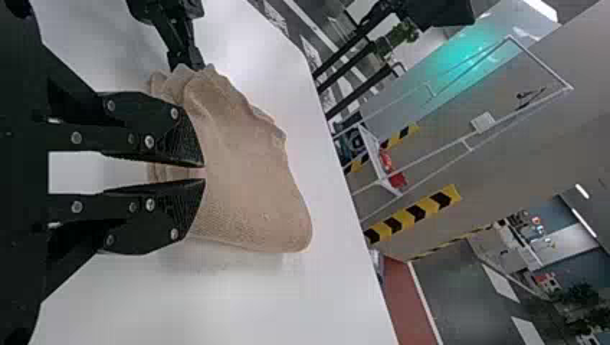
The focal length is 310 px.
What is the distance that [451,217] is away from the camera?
2279 millimetres

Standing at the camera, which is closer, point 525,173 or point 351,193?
point 525,173

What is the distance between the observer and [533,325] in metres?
6.63

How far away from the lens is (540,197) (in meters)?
2.31

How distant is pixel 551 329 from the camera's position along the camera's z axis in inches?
320.17

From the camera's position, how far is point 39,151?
0.345 ft

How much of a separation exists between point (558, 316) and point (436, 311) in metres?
11.57

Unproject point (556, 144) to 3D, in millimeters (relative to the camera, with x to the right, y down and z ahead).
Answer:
(1423, -155, 1787)

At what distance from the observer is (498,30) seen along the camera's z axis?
2303 millimetres

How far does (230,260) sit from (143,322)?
103 millimetres

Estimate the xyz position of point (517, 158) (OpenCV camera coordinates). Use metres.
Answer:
(1.242, -0.074, 1.855)

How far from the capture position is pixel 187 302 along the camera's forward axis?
0.26 metres

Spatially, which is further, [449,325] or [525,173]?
[449,325]

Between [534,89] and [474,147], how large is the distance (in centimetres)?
53.4

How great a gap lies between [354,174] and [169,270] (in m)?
2.42

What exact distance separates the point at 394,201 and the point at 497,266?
19.676 feet

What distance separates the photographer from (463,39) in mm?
2466

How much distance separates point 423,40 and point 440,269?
8112 mm

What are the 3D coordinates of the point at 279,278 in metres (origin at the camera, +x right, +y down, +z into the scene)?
(-0.035, 0.124, 0.361)

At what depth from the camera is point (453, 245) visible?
5.01 metres

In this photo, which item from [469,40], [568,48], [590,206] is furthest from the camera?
[590,206]

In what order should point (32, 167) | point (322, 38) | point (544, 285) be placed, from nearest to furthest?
point (32, 167), point (322, 38), point (544, 285)

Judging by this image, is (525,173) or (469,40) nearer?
(525,173)
